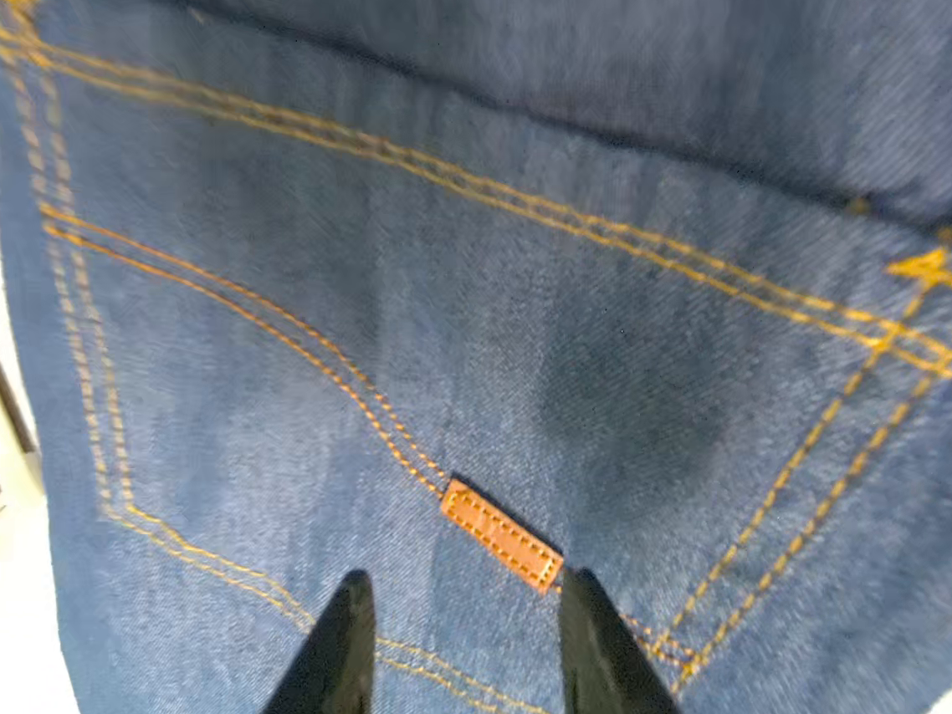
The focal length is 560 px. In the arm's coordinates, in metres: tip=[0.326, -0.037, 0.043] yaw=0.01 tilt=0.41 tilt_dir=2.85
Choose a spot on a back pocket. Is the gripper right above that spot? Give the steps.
Back pocket: at (508, 323)
Spot straight below the gripper: (519, 468)
Error right in the picture ≈ -0.004 m
Error up in the picture ≈ 0.034 m
Picture right, in the arm's axes = (cos(yaw), sin(yaw)) = (cos(0.01), sin(0.01)) = (1.000, 0.010)
Picture up, in the arm's axes = (-sin(yaw), cos(yaw)) = (-0.010, 1.000)
Move = error right · picture right + error up · picture up = -0.004 · (1.000, 0.010) + 0.034 · (-0.010, 1.000) = (-0.004, 0.034) m
Target = tip + move = (0.326, -0.037) + (-0.004, 0.034) = (0.322, -0.003) m
Distance to move = √((-0.004)² + 0.034²) = 0.034 m
Lined up (within 0.02 m)? 0.034 ≥ 0.02, so no
